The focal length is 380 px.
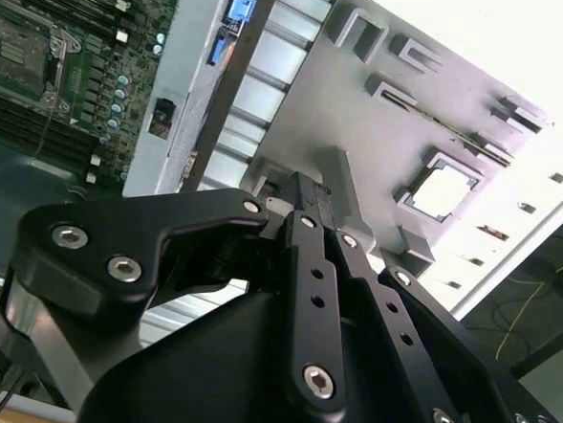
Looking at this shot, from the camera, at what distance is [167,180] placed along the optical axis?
0.228 metres

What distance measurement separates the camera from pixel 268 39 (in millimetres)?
317

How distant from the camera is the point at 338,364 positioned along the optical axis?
0.230 feet

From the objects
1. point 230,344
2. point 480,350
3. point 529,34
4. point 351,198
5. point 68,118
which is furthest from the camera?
point 68,118

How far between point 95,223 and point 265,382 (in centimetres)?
4.7

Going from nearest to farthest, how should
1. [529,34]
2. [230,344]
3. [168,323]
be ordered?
[230,344] < [529,34] < [168,323]

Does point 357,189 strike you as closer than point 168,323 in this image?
Yes

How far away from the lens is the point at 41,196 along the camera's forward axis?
332 mm

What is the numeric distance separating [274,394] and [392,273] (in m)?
0.067

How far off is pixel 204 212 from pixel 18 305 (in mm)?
45

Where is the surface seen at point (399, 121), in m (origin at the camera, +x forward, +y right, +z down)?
(0.344, 0.107, -0.082)

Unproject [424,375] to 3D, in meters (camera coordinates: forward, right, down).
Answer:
(0.076, 0.029, 0.033)

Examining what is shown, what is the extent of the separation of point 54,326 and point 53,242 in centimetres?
1.5

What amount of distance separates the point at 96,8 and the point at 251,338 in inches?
12.32

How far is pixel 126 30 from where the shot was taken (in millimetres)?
292

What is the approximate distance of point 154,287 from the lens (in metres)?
0.072

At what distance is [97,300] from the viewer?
66 millimetres

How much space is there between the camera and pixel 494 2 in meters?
0.297

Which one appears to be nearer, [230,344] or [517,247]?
[230,344]

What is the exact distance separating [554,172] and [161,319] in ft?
1.523

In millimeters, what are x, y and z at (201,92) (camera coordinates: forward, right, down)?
(218, -46, -69)

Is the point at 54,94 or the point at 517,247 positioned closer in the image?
the point at 54,94

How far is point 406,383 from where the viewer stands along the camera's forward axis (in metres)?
0.072
